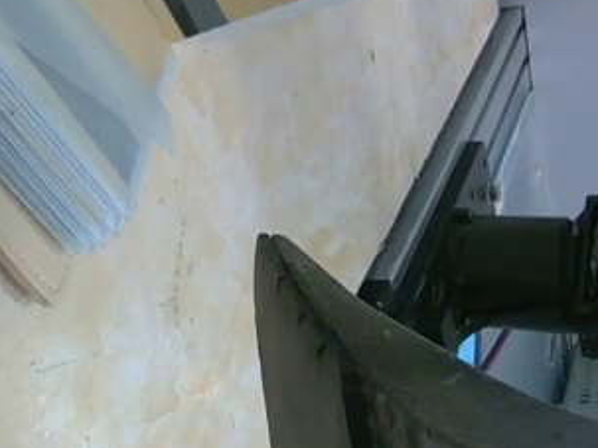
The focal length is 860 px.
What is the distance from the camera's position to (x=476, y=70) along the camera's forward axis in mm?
633

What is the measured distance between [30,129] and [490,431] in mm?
128

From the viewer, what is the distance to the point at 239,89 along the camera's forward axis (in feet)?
0.963

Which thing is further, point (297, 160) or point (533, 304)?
point (533, 304)

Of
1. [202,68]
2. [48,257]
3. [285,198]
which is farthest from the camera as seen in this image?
[285,198]

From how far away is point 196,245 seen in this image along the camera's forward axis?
270 mm

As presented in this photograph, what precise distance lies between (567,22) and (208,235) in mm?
556

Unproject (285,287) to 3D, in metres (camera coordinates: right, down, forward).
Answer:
(-0.002, 0.008, 0.120)

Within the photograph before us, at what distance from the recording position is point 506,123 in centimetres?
68.3

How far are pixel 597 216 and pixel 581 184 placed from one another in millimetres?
344

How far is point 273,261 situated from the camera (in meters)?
0.129

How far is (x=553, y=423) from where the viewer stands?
7.8cm

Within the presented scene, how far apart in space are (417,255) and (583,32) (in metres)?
0.368

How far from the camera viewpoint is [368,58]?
413 mm

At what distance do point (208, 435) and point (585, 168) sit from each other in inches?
24.01

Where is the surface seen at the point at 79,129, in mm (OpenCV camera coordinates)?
(-49, -21, 184)

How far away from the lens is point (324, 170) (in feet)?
1.194

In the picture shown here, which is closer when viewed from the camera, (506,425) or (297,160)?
(506,425)

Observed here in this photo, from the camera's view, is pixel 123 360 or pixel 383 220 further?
pixel 383 220

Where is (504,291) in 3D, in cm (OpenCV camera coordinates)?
(10.4, 3.4, 48.5)

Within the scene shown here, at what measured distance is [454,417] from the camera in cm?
7.8

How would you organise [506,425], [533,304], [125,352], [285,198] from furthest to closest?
[533,304], [285,198], [125,352], [506,425]

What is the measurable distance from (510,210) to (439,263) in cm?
22.1
